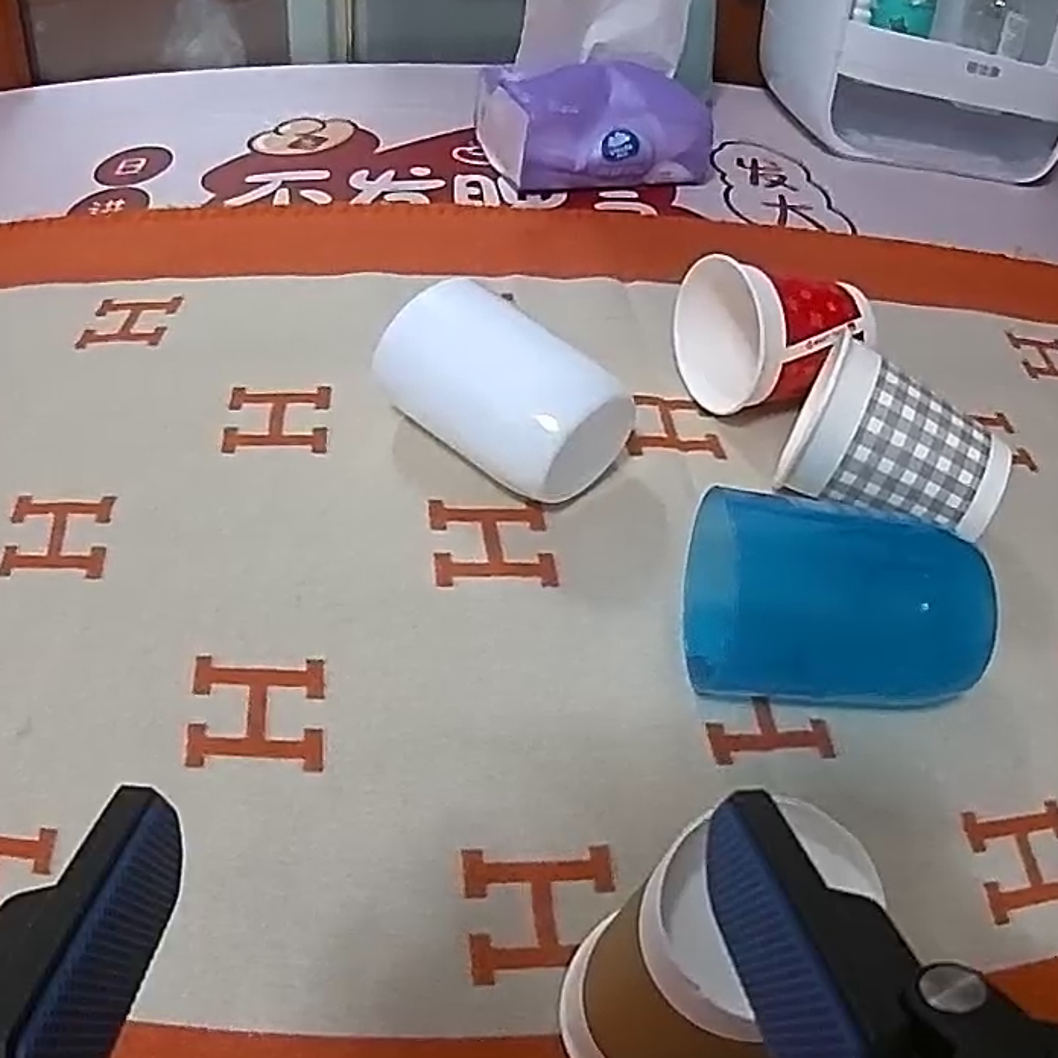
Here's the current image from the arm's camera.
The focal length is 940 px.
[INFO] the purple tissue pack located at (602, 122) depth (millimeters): 551
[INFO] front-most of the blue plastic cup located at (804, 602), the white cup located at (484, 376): blue plastic cup
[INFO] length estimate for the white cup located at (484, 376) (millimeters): 106
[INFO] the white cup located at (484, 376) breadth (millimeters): 60
